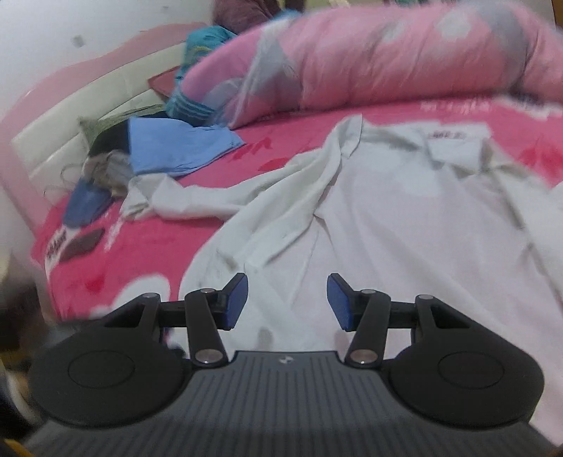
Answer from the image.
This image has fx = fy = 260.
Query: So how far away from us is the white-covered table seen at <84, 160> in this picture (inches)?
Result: White-covered table not visible
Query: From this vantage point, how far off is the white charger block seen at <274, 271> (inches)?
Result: Not in this picture
